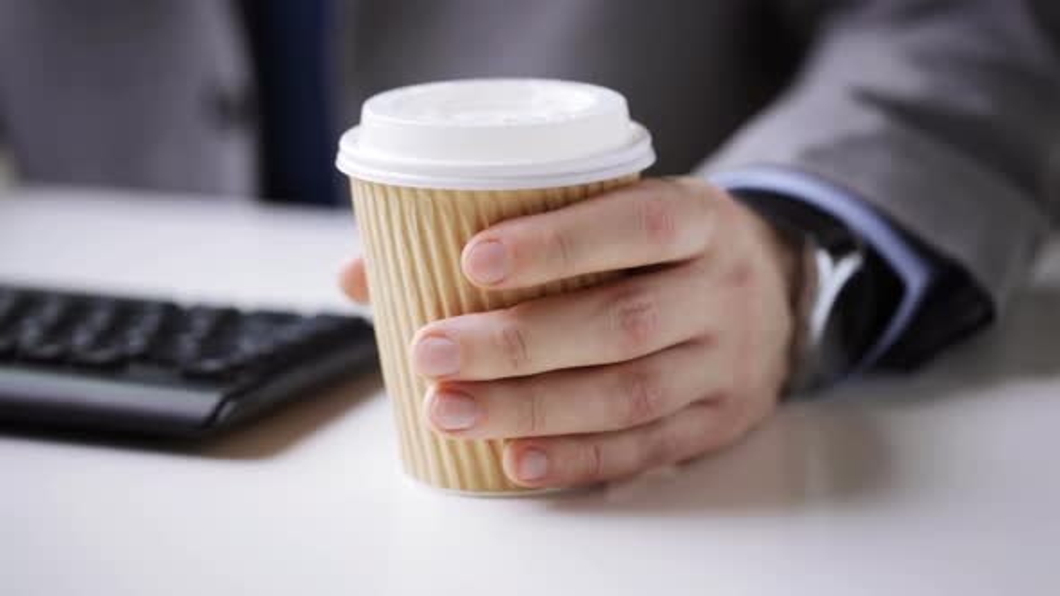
How long is the white plastic lid in actual size, in centimetres? It's 8.3 cm long.
Does a 20 cm opening suffice to grasp the ribbed cardboard cup at (459, 198) across its width? Write 1 for yes and 0 for no. 1
How long is the ribbed cardboard cup at (459, 198) at its longest point, in centimetres? Roughly 11.1 cm.
